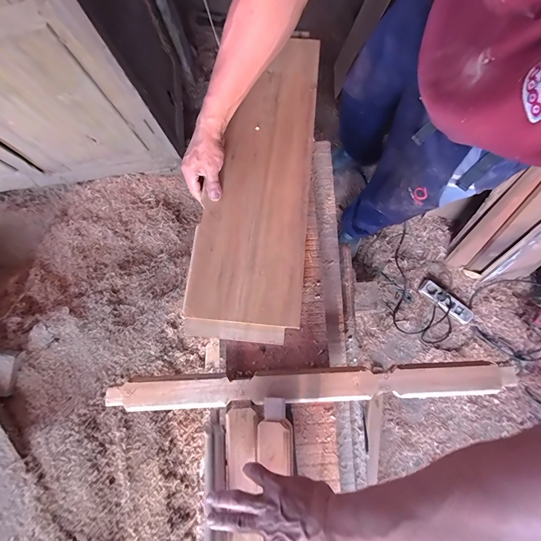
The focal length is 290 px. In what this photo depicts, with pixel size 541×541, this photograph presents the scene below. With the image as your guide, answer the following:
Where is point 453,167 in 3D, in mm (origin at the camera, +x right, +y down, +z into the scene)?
(372, -210, 589)

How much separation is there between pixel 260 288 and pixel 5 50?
75.4 centimetres

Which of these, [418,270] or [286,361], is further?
[418,270]

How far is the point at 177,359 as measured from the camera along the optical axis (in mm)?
952

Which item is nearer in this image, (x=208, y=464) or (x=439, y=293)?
(x=208, y=464)

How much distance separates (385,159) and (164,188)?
0.852 meters

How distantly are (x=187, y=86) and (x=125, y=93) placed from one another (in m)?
0.689

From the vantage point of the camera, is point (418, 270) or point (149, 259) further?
point (418, 270)

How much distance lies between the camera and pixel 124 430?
825 mm

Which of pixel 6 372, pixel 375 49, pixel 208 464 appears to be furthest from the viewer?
pixel 6 372

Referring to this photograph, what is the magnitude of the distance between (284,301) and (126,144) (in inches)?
34.64

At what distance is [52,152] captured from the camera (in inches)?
38.53

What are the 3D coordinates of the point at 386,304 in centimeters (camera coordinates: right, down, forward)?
(49.3, 14.5, 122.8)

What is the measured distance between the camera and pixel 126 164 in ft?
3.602

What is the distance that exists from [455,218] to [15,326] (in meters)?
1.784

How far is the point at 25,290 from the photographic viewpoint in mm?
1119

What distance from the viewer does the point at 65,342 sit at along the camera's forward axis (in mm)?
959

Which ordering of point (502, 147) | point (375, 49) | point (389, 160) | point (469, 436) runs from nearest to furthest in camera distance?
point (502, 147), point (375, 49), point (389, 160), point (469, 436)

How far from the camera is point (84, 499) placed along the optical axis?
77.9cm

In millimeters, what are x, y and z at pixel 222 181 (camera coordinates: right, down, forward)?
(-91, -169, 549)

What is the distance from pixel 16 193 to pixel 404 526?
68.10 inches

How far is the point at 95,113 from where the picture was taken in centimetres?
84.7

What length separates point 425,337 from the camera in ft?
3.992
